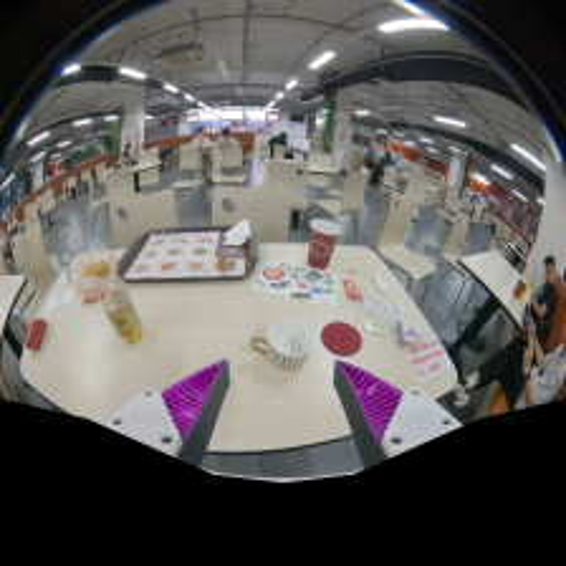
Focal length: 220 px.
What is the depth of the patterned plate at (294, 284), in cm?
58.4
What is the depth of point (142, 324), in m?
0.40
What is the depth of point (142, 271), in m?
0.53
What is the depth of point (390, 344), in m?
0.44
